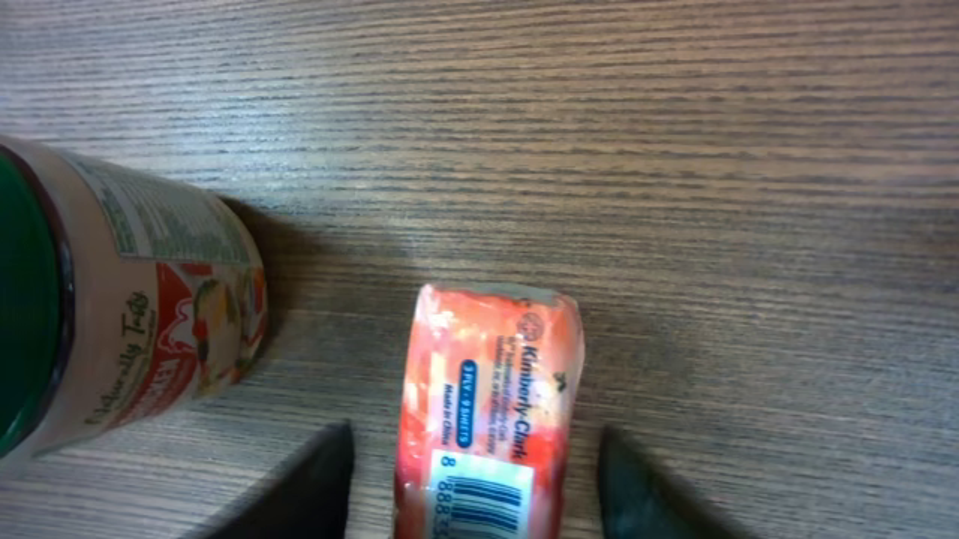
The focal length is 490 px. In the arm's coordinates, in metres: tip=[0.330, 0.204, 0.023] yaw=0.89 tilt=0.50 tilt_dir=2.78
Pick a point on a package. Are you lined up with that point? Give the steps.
Package: at (495, 361)
Going straight down, the gripper lands at: (473, 446)
Error right in the picture ≈ 0.006 m
Error up in the picture ≈ 0.019 m
Picture right, in the arm's axes = (cos(yaw), sin(yaw)) = (cos(0.89), sin(0.89)) = (0.629, 0.777)
Picture up, in the arm's axes = (-sin(yaw), cos(yaw)) = (-0.777, 0.629)
Move = error right × picture right + error up × picture up = 0.006 × (0.629, 0.777) + 0.019 × (-0.777, 0.629) = (-0.011, 0.017) m
Goal = tip + move = (0.330, 0.204) + (-0.011, 0.017) = (0.319, 0.221) m
Distance to move = √((-0.011)² + 0.017²) = 0.02025 m
Lined up (within 0.02 m)? 0.02025 ≥ 0.02, so no
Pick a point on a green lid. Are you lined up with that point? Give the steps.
Green lid: at (27, 249)
Going straight down, the gripper lands at: (473, 446)
Error right in the picture ≈ -0.068 m
Error up in the picture ≈ 0.036 m
Picture right, in the arm's axes = (cos(yaw), sin(yaw)) = (cos(0.89), sin(0.89)) = (0.629, 0.777)
Picture up, in the arm's axes = (-sin(yaw), cos(yaw)) = (-0.777, 0.629)
Move = error right × picture right + error up × picture up = -0.068 × (0.629, 0.777) + 0.036 × (-0.777, 0.629) = (-0.071, -0.030) m
Goal = tip + move = (0.330, 0.204) + (-0.071, -0.030) = (0.259, 0.174) m
Distance to move = √((-0.071)² + (-0.030)²) = 0.077 m
Lined up (within 0.02 m)? 0.077 ≥ 0.02, so no
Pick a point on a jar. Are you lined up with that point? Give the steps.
Jar: at (135, 283)
Going straight down, the gripper lands at: (473, 446)
Error right in the picture ≈ -0.066 m
Error up in the picture ≈ 0.032 m
Picture right, in the arm's axes = (cos(yaw), sin(yaw)) = (cos(0.89), sin(0.89)) = (0.629, 0.777)
Picture up, in the arm's axes = (-sin(yaw), cos(yaw)) = (-0.777, 0.629)
Move = error right × picture right + error up × picture up = -0.066 × (0.629, 0.777) + 0.032 × (-0.777, 0.629) = (-0.066, -0.031) m
Goal = tip + move = (0.330, 0.204) + (-0.066, -0.031) = (0.264, 0.173) m
Distance to move = √((-0.066)² + (-0.031)²) = 0.073 m
Lined up (within 0.02 m)? 0.073 ≥ 0.02, so no
